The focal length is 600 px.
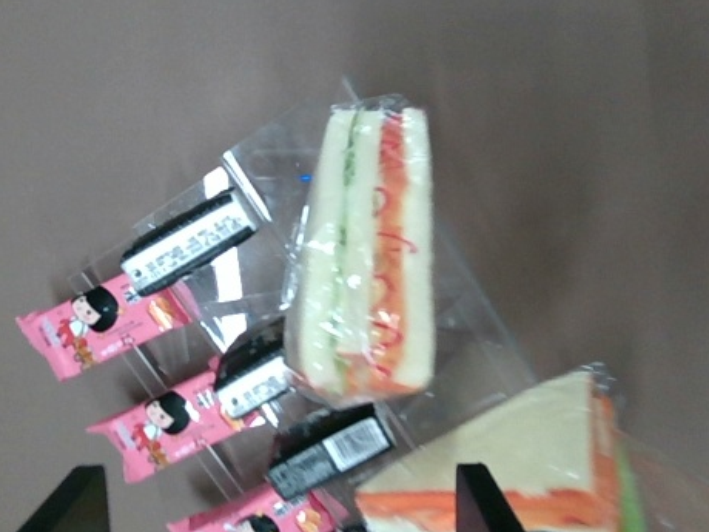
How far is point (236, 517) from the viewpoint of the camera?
1.396ft

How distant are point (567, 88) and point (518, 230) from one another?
4.37 inches

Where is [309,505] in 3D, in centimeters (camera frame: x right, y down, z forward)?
(-3.3, 17.4, 42.9)

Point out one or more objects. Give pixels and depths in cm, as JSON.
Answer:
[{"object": "sandwich", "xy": [367, 253], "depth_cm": 22.8}]

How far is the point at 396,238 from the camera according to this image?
23.6 centimetres

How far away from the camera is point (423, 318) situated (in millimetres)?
225

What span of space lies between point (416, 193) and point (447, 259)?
0.222m

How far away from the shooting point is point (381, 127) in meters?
0.279

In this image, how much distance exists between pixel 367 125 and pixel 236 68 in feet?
0.656

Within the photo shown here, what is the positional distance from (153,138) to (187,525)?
291mm

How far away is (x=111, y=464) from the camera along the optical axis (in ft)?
1.591

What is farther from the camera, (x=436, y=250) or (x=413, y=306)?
(x=436, y=250)

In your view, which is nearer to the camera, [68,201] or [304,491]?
[304,491]

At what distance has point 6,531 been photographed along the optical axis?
492 millimetres

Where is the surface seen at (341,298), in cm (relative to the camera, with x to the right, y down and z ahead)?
(-0.5, 1.2, 22.0)

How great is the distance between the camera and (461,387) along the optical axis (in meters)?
0.488

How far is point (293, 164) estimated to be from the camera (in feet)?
1.471

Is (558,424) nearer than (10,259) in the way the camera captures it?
Yes
